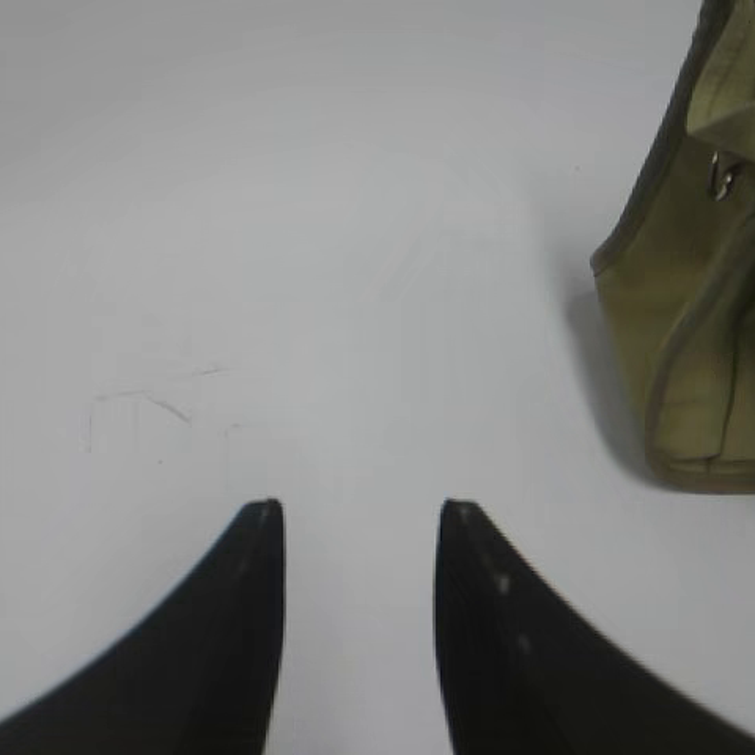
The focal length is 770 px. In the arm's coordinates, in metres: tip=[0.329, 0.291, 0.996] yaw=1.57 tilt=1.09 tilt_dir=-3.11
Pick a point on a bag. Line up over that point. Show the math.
Bag: at (718, 271)
Spot straight below the gripper: below the picture
Gap right in the picture ≈ 0.144 m
Gap up in the picture ≈ 0.186 m
Picture right, in the arm's axes = (cos(yaw), sin(yaw)) = (cos(1.57), sin(1.57)) = (0.001, 1.000)
Picture up, in the arm's axes = (-sin(yaw), cos(yaw)) = (-1.000, 0.001)
Move = gap right × picture right + gap up × picture up = 0.144 × (0.001, 1.000) + 0.186 × (-1.000, 0.001) = (-0.186, 0.144) m
New position = tip + move = (0.329, 0.291) + (-0.186, 0.144) = (0.143, 0.435) m
Distance to move = √((-0.186)² + 0.144²) = 0.235 m
Already lined up (within 0.02 m)? 0.235 ≥ 0.02, so no
